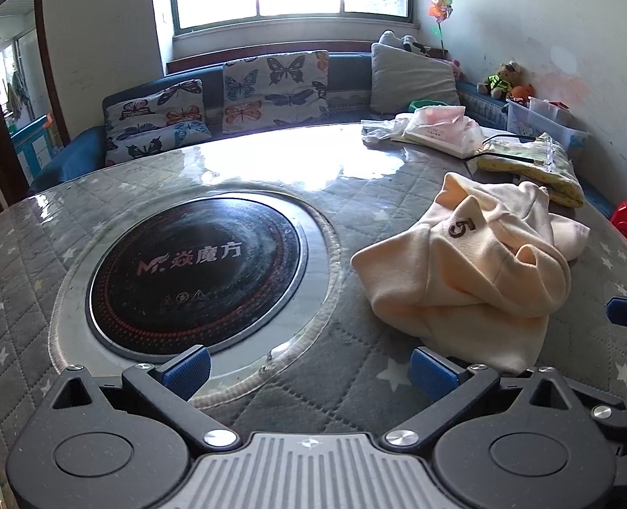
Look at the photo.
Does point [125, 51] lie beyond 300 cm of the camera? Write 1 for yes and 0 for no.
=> 0
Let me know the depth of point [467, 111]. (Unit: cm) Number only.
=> 169.6
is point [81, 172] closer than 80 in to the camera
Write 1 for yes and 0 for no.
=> 1
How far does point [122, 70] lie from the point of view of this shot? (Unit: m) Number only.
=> 1.431
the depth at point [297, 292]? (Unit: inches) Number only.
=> 10.2
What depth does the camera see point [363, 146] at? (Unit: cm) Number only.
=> 49.7
